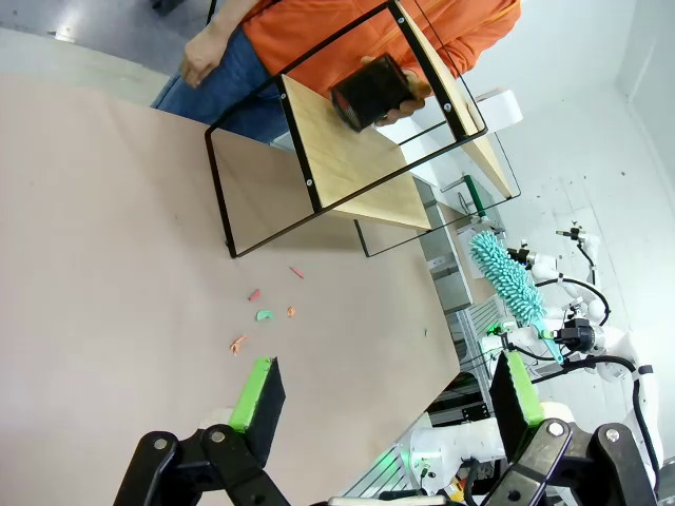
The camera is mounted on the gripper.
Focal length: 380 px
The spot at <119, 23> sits 1150 millimeters from the camera.
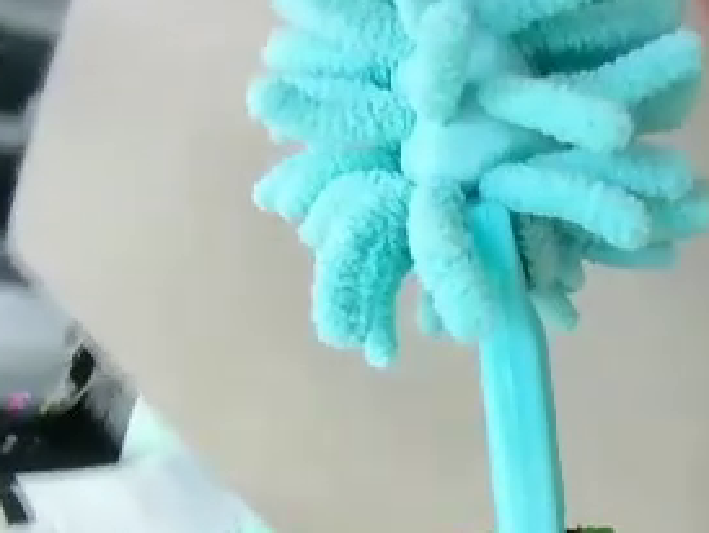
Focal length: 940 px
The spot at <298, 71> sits 148 millimeters from the camera.
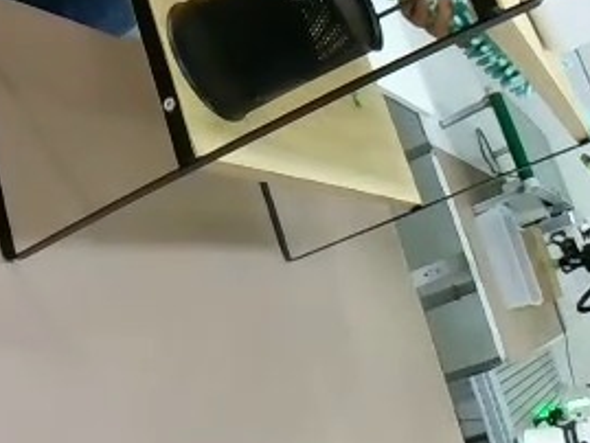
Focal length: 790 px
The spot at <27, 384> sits 506 millimeters from the camera.
